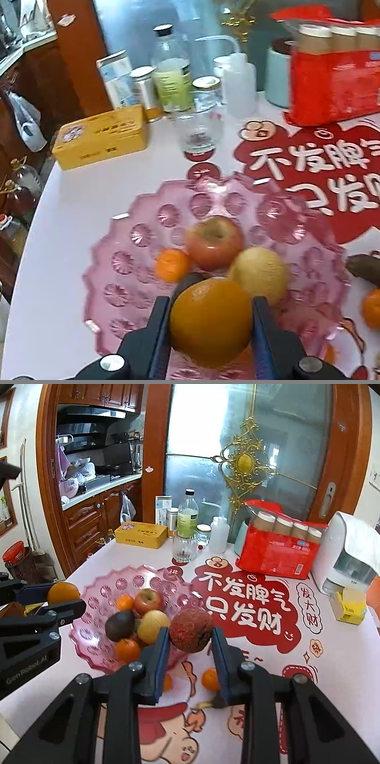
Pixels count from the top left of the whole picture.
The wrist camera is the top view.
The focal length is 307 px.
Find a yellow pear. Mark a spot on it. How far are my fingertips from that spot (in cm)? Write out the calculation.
Where the fingertips would meet: pixel (205, 309), depth ≈ 13.1 cm
Yellow pear: pixel (258, 275), depth ≈ 29.0 cm
Forward = object depth - fingertip depth = 29.0 - 13.1 = 15.9 cm
Right of the fingertips ≈ 5.1 cm
Down from the fingertips ≈ 1.0 cm
Straight-line distance = √(forward² + right² + down²) = √(15.9² + 5.1² + 1.0²) = 16.7 cm
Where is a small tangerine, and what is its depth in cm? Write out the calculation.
Location: (172, 265)
Edge pixels: (161, 279), (183, 250)
Size in the image = √((183 - 161)² + (279 - 250)²) = 36 px
Physical size ≈ 4.1 cm
Depth = focal length · physical size / size in the image = 307 · 4.1 / 36 = 35.0 cm
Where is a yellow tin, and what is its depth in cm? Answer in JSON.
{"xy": [100, 138], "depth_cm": 52.2}
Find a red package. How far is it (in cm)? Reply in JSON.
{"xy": [339, 83], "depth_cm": 48.0}
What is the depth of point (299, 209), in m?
0.34
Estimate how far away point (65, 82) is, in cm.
172.6
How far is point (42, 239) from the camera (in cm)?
44.8
